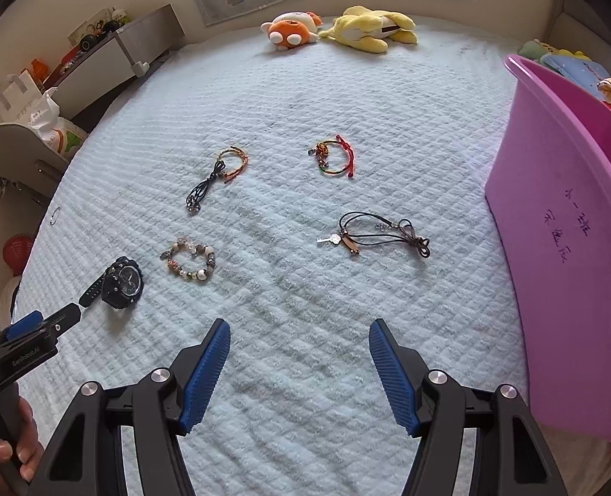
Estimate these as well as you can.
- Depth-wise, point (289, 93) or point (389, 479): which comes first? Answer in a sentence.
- Looking at point (289, 93) and point (389, 479), the camera sits closer to point (389, 479).
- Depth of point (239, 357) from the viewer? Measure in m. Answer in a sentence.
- From the viewpoint of this photo, point (239, 357) is 0.228 metres away.
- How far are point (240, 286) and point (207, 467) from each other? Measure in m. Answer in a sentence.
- The segment joining point (240, 286) and point (207, 467) has a length of 0.201 metres.
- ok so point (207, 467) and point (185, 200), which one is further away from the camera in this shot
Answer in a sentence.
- As for point (207, 467) and point (185, 200), the farther away is point (185, 200).
